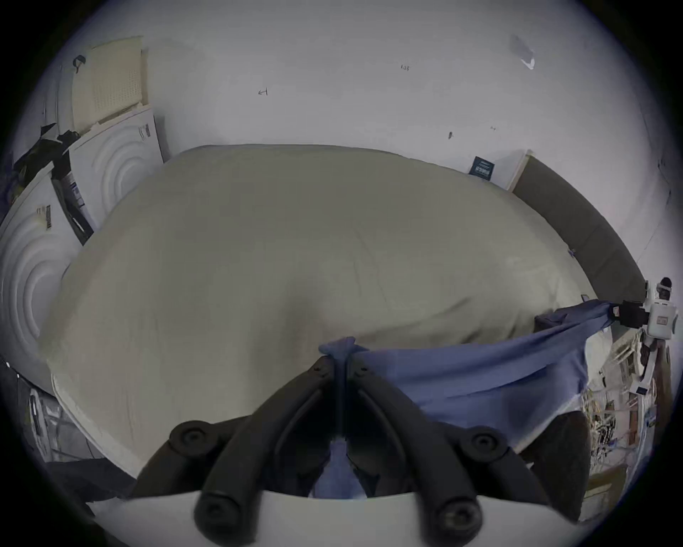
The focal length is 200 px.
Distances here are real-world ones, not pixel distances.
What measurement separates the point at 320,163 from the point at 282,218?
1.242 ft

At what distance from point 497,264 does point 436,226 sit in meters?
0.186

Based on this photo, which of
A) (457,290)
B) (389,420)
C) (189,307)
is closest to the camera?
(389,420)

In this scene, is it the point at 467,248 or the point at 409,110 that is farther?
the point at 409,110

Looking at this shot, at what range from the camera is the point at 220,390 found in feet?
0.622

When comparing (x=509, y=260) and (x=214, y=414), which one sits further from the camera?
(x=509, y=260)

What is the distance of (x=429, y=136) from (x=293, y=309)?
109.3 cm

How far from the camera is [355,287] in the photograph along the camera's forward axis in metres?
0.311

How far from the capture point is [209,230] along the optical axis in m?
0.354

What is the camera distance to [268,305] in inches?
10.73

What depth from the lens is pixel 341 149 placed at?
827 millimetres

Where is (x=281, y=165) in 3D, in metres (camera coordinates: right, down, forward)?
(-0.204, -0.372, 0.605)

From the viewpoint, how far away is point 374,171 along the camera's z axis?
25.78 inches

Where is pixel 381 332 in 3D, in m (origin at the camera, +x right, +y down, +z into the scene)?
(0.055, 0.081, 0.269)

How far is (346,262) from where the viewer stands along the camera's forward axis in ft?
1.124

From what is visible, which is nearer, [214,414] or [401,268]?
[214,414]

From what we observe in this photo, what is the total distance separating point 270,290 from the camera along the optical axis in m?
0.289

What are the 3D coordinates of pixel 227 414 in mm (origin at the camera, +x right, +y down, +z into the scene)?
(-133, 164, 173)

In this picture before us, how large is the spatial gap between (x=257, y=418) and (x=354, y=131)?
42.69 inches

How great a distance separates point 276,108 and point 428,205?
0.835 meters

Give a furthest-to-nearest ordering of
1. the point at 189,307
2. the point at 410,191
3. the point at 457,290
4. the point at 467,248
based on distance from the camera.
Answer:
the point at 410,191
the point at 467,248
the point at 457,290
the point at 189,307

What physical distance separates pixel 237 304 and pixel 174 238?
244mm

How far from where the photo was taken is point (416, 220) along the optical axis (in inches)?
18.23
